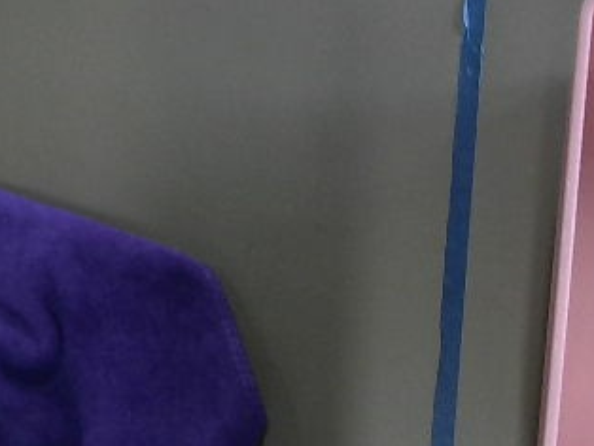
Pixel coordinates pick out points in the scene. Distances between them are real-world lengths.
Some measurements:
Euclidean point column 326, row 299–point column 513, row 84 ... 12.8 cm
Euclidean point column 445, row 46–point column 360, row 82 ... 4.2 cm
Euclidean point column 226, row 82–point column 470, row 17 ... 11.5 cm
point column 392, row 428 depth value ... 38.9 cm
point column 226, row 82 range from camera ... 40.6 cm
